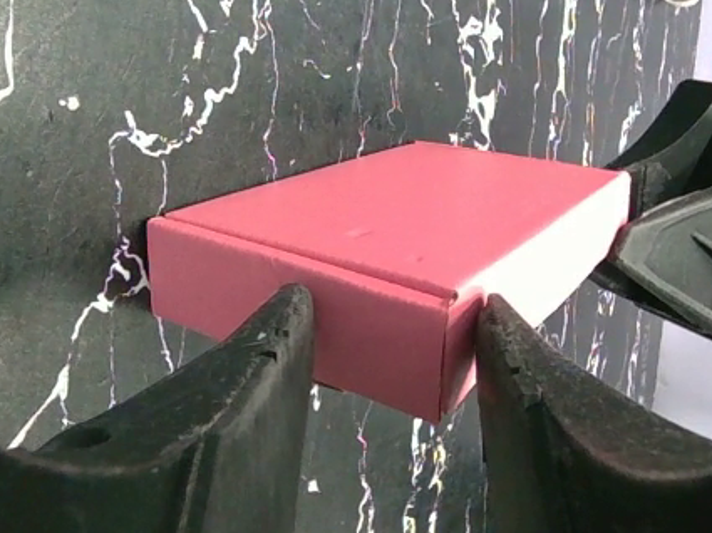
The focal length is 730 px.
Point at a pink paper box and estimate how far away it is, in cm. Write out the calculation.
Pixel: (417, 228)
Edge pixels: (150, 239), (561, 301)
Span in the image = sqrt((561 - 150)**2 + (301 - 239)**2) = 416 px
Actual span ~ 10.1 cm
Distance = focal length * actual span / span in the image = 730 * 10.1 / 416 = 17.7 cm
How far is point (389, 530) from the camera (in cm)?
29.3
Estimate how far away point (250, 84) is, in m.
0.196
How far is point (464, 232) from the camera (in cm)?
16.6
